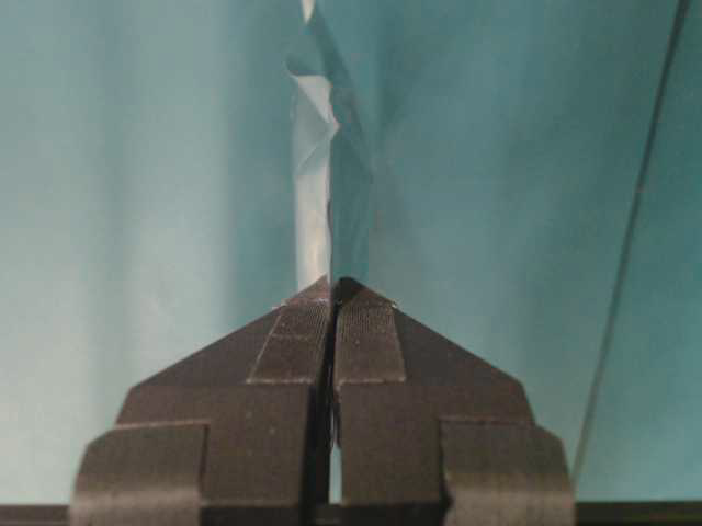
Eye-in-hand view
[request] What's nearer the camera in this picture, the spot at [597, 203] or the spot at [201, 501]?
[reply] spot at [201, 501]
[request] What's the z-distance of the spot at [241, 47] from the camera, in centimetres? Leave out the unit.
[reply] 29.1
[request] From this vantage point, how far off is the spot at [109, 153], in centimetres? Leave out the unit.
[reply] 30.5
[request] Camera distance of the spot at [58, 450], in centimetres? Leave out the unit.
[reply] 36.9
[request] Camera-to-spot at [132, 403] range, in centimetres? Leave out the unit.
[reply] 8.7
